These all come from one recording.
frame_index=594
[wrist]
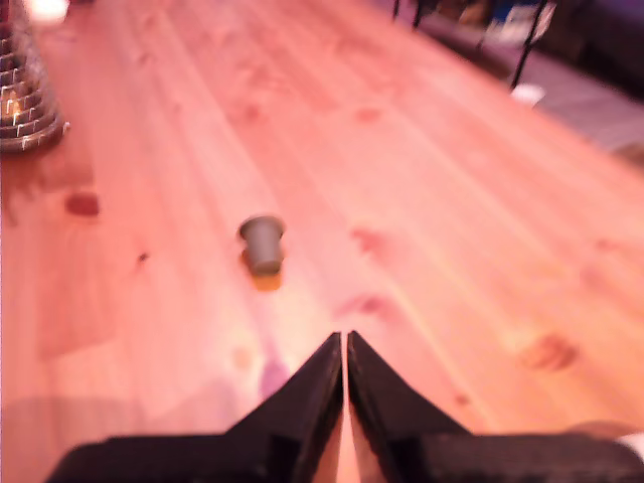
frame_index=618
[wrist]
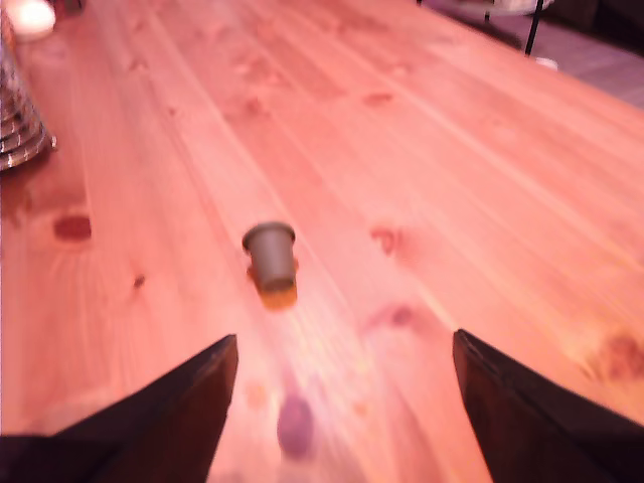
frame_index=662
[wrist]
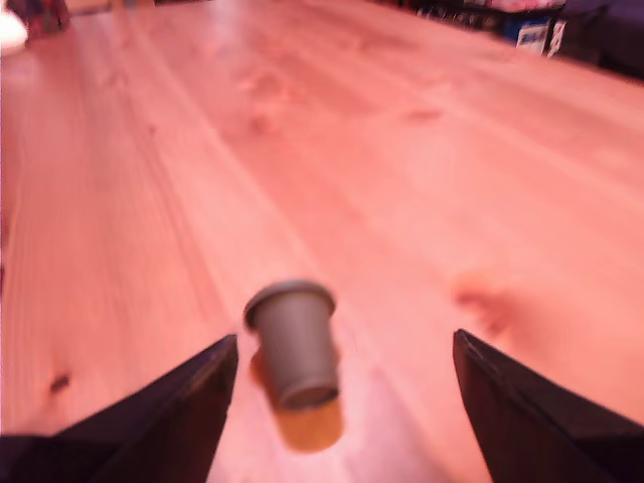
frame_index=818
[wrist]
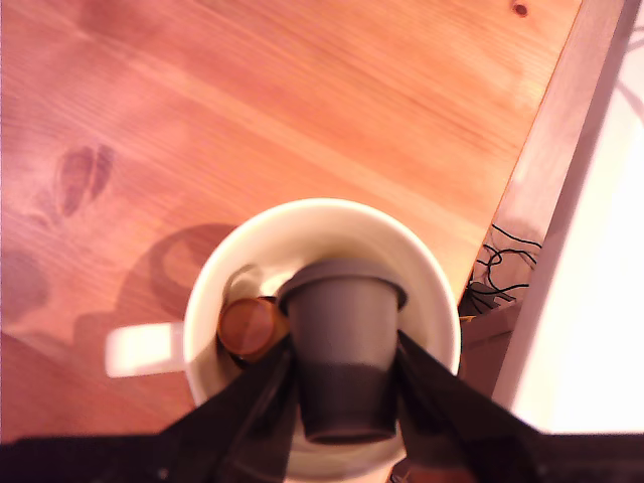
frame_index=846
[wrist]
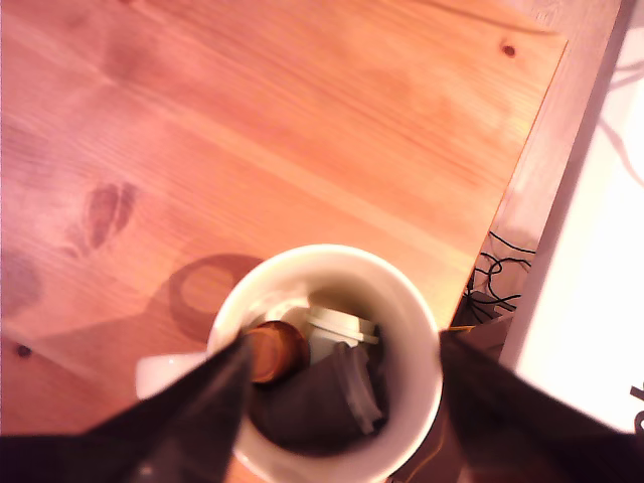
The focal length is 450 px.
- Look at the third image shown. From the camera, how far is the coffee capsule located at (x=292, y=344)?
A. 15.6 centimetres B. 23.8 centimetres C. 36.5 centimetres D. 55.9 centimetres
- A
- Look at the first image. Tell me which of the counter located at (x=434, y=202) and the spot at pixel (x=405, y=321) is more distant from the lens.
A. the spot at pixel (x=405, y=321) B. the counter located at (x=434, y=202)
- B
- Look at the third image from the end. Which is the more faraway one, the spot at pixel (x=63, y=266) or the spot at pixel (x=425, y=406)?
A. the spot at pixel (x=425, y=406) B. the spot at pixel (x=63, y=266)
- B
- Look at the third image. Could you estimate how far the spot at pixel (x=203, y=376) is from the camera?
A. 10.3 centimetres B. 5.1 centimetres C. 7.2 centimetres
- A
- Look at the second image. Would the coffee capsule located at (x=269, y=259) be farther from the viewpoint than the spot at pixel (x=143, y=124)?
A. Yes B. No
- B
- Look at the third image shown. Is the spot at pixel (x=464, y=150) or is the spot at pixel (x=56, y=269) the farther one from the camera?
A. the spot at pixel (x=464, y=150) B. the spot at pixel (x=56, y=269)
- A
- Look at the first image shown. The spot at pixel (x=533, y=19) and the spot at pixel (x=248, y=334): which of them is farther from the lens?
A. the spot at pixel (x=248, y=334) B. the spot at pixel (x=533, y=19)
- B
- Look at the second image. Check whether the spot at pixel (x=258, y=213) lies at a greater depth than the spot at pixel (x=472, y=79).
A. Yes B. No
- B
